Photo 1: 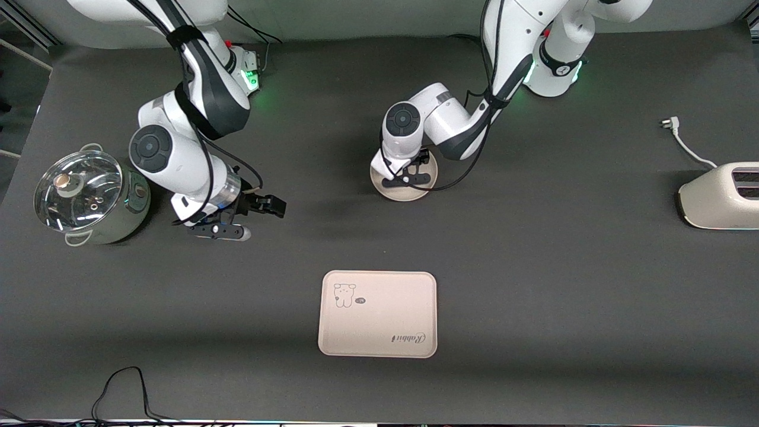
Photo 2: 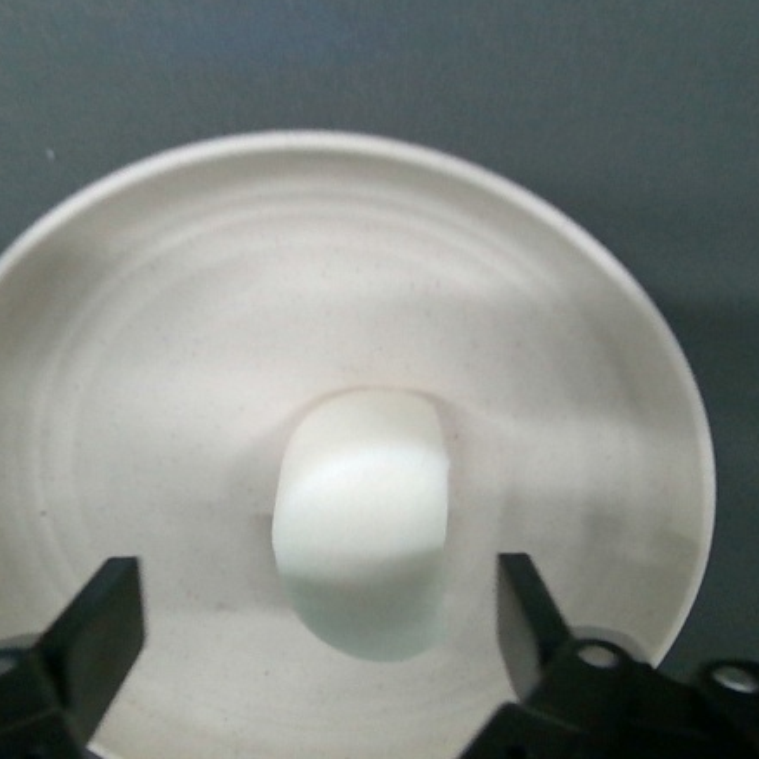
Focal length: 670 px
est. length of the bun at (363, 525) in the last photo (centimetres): 6.6
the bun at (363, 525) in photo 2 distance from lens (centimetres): 15.1
